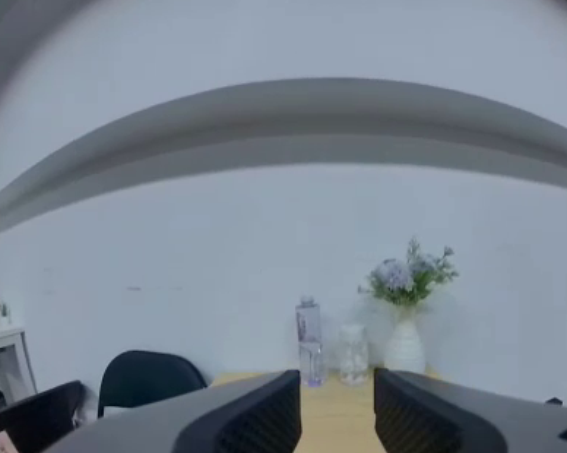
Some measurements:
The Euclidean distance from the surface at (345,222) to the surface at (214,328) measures 47.9 centimeters.
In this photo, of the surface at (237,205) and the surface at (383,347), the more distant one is the surface at (237,205).
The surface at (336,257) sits 56.9 centimeters from the camera.
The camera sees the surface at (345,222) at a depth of 58.2 centimeters.
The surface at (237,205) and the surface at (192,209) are 14.7 centimeters apart.
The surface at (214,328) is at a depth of 59.9 centimeters.
